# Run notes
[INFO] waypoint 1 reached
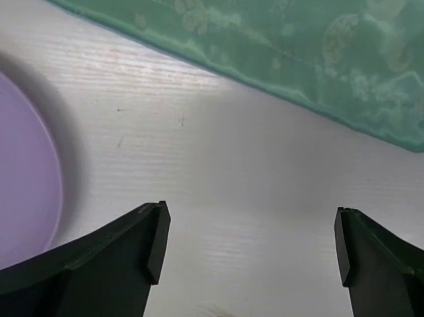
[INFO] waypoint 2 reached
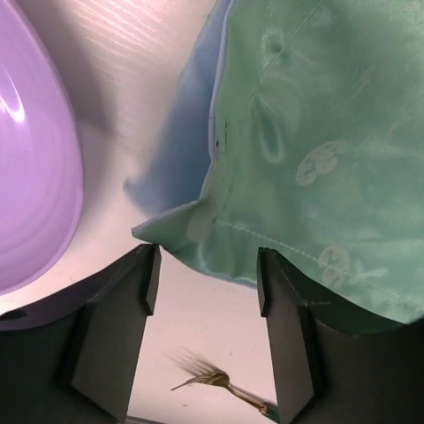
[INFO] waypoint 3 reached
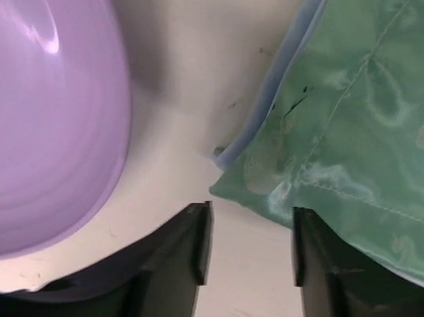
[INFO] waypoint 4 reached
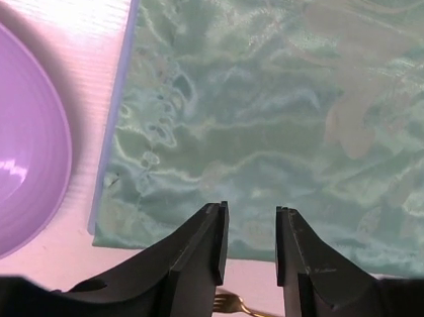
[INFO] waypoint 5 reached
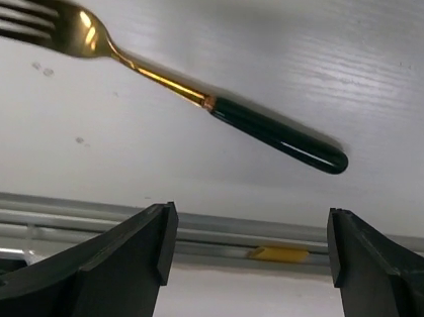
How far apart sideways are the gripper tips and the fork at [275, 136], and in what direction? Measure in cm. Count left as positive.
-1.1
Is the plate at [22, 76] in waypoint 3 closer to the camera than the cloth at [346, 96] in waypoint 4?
yep
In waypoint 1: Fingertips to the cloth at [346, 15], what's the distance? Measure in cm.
20.0
